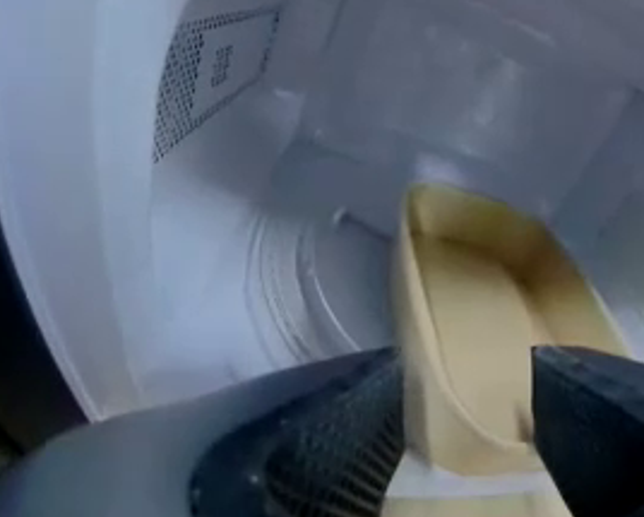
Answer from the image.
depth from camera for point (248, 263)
21.8 centimetres or so.

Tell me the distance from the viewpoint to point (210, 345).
17.3 centimetres or so.

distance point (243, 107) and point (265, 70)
Looks like 3.8 centimetres.

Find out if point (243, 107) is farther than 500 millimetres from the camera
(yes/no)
No.

